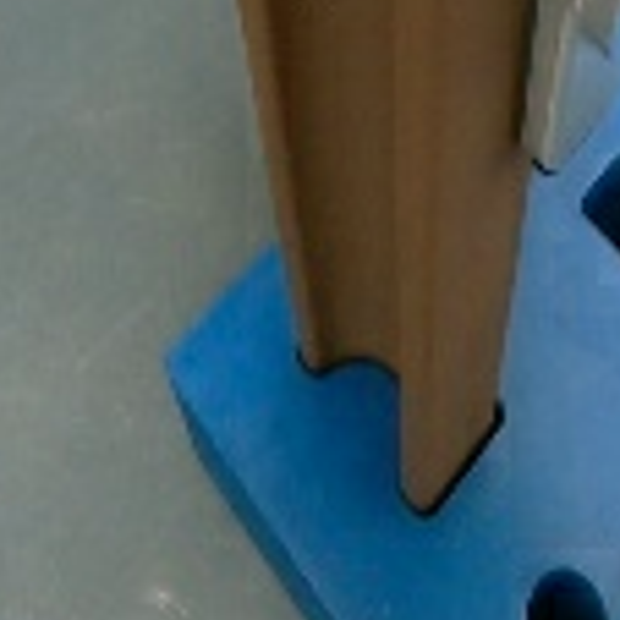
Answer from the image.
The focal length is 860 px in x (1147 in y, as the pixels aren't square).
[request] In this picture, how far from the camera is point (540, 244)?
[reply] approx. 0.238 m
[request] How far does point (606, 123) lie from the point of view of this shot?
[reply] approx. 0.250 m
[request] Depth estimate for point (562, 101), please.
[reply] approx. 0.119 m
[request] Distance of point (222, 315) from camera < 0.3 m? Answer yes or no.
[reply] yes
[request] Is point (359, 150) farther from the camera than point (567, 567)? Answer yes or no.
[reply] no
[request] Give me the range from the camera to point (370, 331).
[reply] approx. 0.214 m
